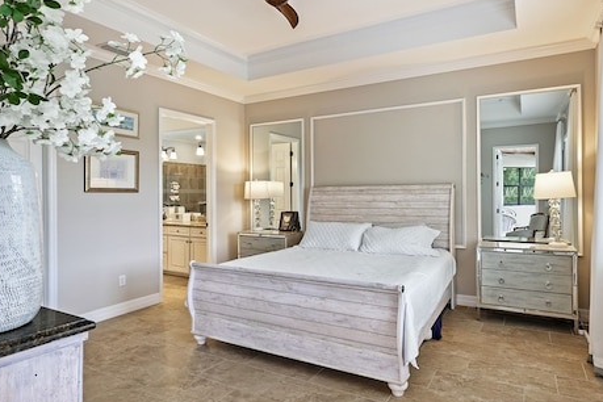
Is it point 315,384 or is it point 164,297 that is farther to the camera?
point 164,297

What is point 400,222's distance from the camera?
4183mm

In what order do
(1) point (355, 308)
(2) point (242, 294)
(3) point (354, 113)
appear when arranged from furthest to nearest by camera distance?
(3) point (354, 113)
(2) point (242, 294)
(1) point (355, 308)

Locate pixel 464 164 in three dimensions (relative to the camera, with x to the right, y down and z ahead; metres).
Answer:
(1.77, -0.39, 3.95)

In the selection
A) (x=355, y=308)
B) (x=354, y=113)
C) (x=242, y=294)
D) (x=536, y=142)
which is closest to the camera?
(x=355, y=308)

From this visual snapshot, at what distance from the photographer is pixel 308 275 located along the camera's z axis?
264 cm

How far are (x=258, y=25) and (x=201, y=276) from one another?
2476 mm

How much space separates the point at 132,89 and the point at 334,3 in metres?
2.32

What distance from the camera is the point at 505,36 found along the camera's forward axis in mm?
3272

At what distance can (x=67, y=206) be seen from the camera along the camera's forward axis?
3.77 m

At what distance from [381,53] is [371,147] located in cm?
114

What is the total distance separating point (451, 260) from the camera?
3711mm

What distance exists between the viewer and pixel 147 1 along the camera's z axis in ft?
11.2

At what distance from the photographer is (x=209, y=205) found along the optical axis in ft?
17.2

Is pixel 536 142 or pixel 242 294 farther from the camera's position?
pixel 536 142

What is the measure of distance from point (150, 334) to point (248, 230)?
2.24 meters

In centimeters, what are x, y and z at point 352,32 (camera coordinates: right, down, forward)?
(55, -177, 391)

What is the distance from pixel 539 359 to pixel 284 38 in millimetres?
3831

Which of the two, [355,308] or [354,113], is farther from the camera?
[354,113]

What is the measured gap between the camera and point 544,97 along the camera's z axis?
11.7 feet

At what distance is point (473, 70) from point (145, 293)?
435 centimetres

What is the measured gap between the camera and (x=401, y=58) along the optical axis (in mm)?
3912

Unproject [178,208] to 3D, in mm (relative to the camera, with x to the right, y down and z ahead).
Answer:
(-2118, 122, 6866)
